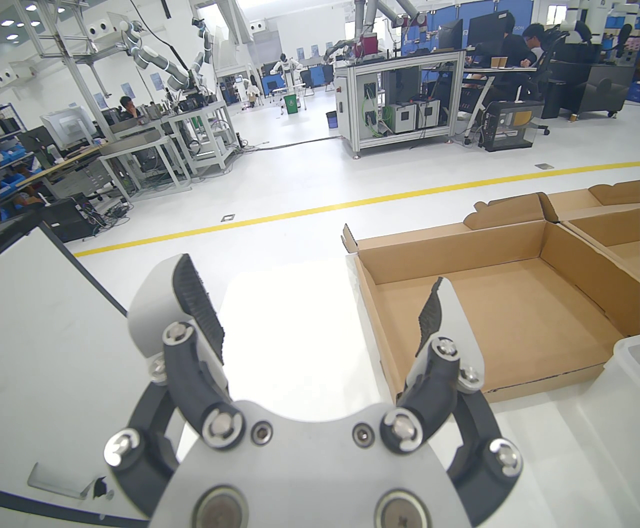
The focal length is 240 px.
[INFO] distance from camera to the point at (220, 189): 294.4 centimetres
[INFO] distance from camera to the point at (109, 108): 355.7 centimetres
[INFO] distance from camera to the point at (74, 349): 41.9 centimetres
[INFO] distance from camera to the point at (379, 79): 265.3 centimetres
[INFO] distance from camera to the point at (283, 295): 43.1 centimetres
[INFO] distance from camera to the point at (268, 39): 499.6 centimetres
